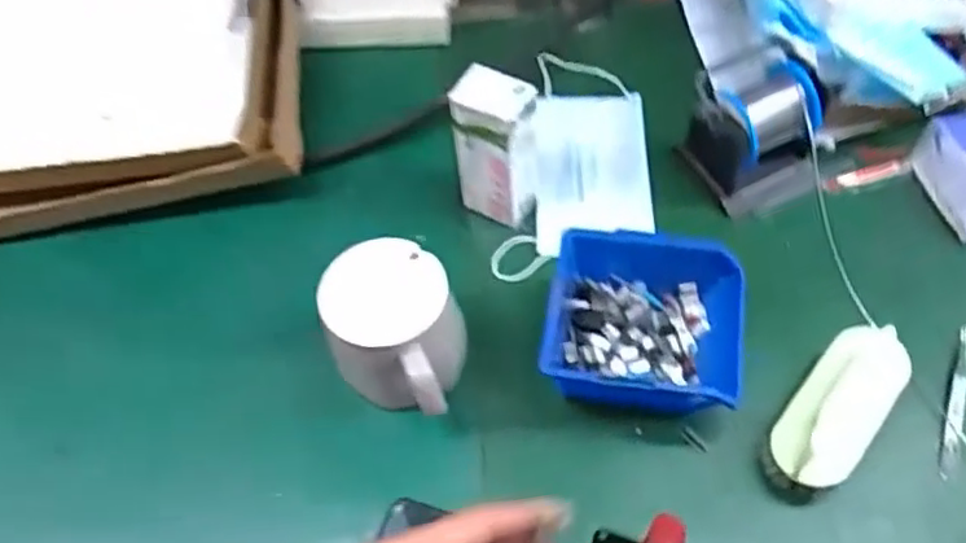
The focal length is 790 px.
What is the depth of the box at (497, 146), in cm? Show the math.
Opposite edges: (493, 68), (488, 220)
True size across the line of sight ≈ 11.4 cm
Apparent size = √((493 − 488)² + (220 − 68)²) = 152 px
Distance = focal length × true size / apparent size = 790 × 11.4 / 152 = 59.2 cm
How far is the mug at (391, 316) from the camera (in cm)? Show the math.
Opposite edges: (391, 237), (391, 411)
True size across the line of sight ≈ 11.9 cm
Apparent size = 411 − 237 = 174 px
Distance = focal length × true size / apparent size = 790 × 11.9 / 174 = 54.0 cm
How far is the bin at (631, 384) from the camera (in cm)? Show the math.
Opposite edges: (543, 322), (744, 322)
True size across the line of sight ≈ 13.9 cm
Apparent size = 744 − 543 = 201 px
Distance = focal length × true size / apparent size = 790 × 13.9 / 201 = 54.6 cm
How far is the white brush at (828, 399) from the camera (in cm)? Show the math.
Opposite edges: (893, 326), (790, 488)
True size across the line of sight ≈ 12.6 cm
Apparent size = √((893 − 790)² + (488 − 326)²) = 192 px
Distance = focal length × true size / apparent size = 790 × 12.6 / 192 = 51.8 cm
